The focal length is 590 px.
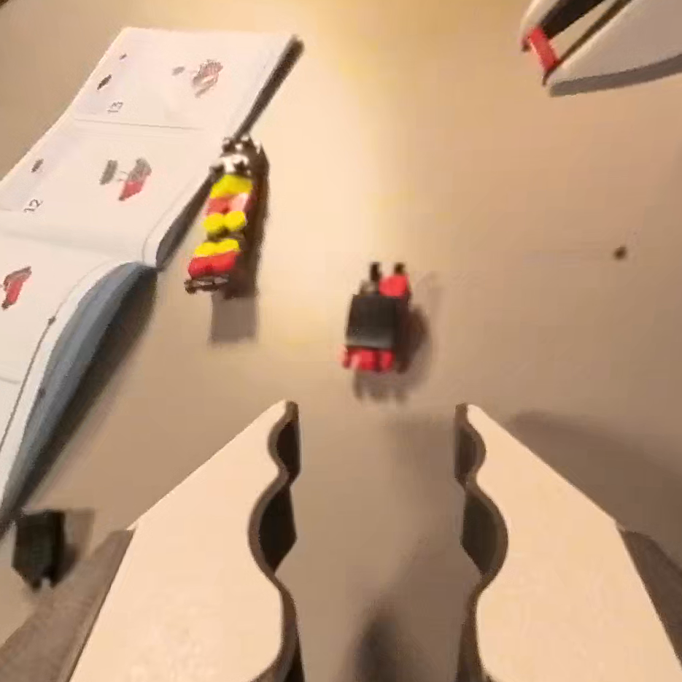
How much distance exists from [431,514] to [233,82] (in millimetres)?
223

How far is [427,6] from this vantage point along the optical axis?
0.294 metres

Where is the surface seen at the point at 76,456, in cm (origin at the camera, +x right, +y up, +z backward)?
(-8.8, -4.2, -20.0)

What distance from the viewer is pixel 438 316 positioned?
0.637 ft

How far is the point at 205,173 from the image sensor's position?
0.265m

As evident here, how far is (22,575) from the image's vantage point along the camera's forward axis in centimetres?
17.0

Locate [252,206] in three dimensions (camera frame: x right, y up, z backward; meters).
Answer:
(-0.032, 0.046, -0.243)

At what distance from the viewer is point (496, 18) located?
0.275 m

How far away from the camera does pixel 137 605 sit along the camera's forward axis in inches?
3.01

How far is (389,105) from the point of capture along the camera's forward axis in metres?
0.262

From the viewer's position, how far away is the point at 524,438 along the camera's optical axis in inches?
6.33

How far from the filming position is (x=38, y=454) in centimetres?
20.5

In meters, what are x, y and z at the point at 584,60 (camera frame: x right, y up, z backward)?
(0.052, 0.055, -0.135)
